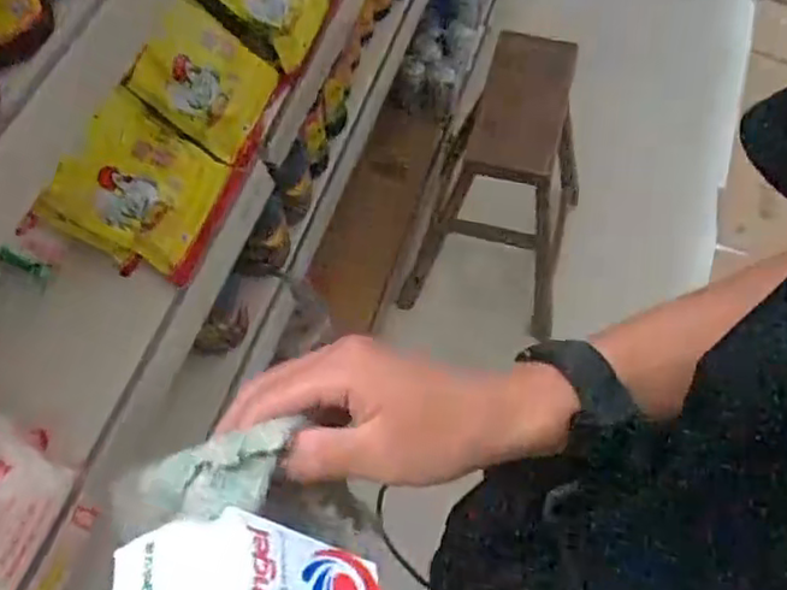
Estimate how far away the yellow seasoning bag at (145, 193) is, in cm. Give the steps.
Edges: (60, 160), (188, 258)
Real size ≈ 16.2 cm
Size in pixels = √((188 - 60)² + (258 - 160)²) = 161 px
Focal length ≈ 790 px
Distance = focal length · real size / size in pixels = 790 · 16.2 / 161 = 79.5 cm
